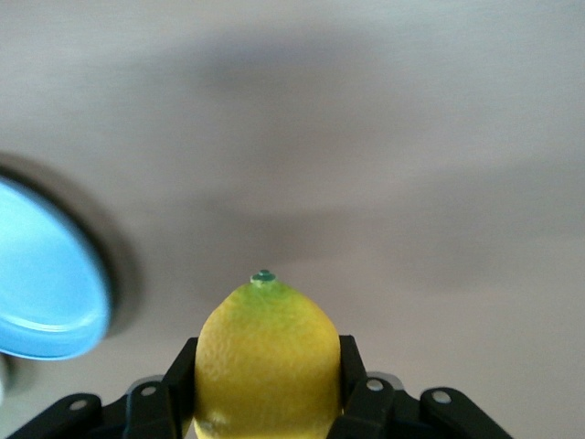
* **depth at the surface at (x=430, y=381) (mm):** 316
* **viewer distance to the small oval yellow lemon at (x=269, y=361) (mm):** 115
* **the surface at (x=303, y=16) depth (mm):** 197
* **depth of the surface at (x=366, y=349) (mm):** 310
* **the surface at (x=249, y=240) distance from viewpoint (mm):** 275
